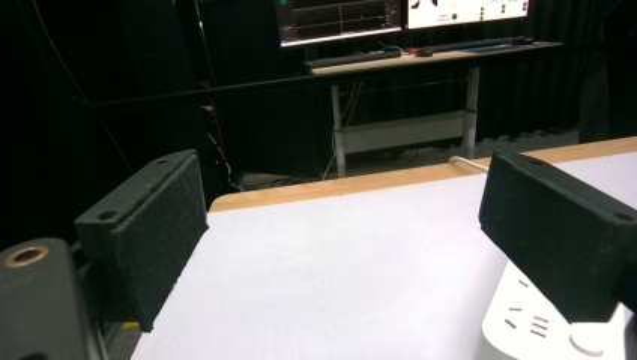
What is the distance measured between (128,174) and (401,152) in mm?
1876

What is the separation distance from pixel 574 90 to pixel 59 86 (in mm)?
3459

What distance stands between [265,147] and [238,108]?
0.314m

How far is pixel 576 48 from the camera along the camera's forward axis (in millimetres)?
1169

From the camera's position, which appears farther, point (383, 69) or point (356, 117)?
point (356, 117)

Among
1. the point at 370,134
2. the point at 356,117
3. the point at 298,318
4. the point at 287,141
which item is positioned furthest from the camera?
the point at 356,117

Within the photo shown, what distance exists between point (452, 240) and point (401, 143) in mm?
1742

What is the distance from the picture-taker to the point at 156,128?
1.393m

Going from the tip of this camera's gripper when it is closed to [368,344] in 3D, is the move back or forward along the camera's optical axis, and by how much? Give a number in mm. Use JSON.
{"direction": "forward", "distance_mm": 125}

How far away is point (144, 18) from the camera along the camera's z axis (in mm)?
1305

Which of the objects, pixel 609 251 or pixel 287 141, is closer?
pixel 609 251

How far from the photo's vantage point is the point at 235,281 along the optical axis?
318mm

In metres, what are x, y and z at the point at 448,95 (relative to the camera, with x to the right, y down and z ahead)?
(0.934, -0.614, 2.341)

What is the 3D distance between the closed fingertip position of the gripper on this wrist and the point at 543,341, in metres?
0.171

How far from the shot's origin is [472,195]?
42.1 centimetres

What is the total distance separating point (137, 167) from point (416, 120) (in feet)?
4.964

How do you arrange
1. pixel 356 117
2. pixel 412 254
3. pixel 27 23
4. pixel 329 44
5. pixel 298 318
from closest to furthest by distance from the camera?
pixel 298 318, pixel 412 254, pixel 27 23, pixel 329 44, pixel 356 117

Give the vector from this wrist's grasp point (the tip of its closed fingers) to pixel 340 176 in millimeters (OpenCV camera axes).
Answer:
(122, -28, 1887)

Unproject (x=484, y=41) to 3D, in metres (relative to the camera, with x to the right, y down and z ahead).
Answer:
(0.829, -0.697, 1.619)

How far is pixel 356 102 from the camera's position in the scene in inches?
91.48

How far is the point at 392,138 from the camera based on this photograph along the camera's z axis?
2.005 m

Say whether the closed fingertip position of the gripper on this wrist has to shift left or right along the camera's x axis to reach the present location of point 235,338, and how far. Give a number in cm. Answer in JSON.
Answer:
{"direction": "left", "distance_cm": 7.6}

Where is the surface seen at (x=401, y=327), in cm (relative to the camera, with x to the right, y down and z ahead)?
(6.3, 11.2, 24.7)

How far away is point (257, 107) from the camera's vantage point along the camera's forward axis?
7.015 ft

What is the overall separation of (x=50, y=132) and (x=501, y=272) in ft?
4.510

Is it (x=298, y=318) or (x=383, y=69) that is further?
(x=383, y=69)

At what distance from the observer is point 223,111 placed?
220.6 centimetres
